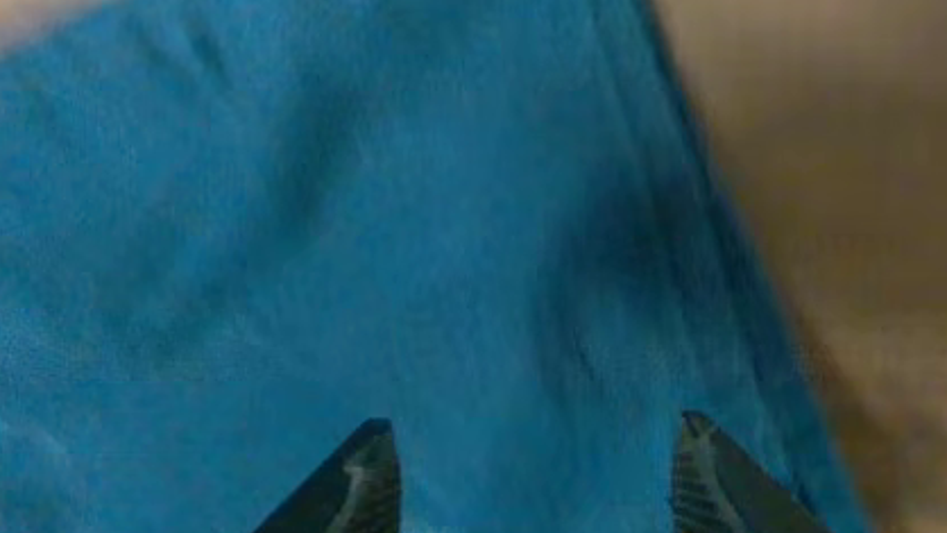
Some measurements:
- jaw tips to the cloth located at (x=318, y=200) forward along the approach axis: 11.0 centimeters
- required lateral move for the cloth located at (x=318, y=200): left
